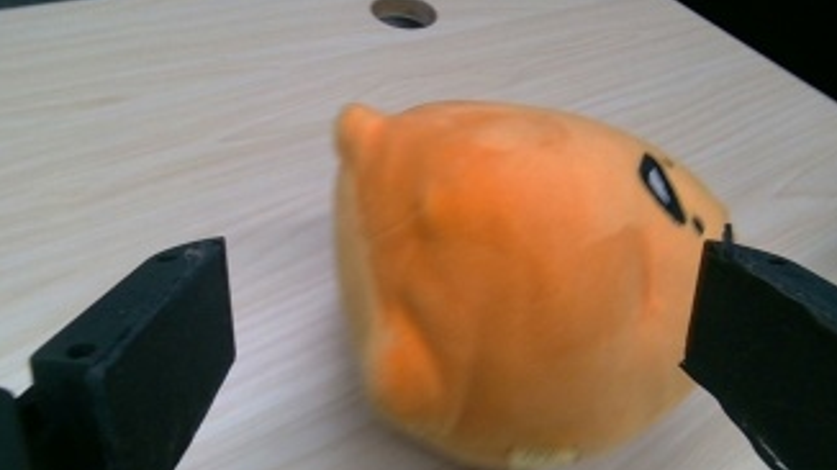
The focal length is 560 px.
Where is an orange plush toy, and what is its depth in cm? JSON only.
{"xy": [525, 222], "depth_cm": 14.6}
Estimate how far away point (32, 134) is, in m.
0.279
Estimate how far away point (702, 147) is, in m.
0.358
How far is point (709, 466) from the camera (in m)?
0.218
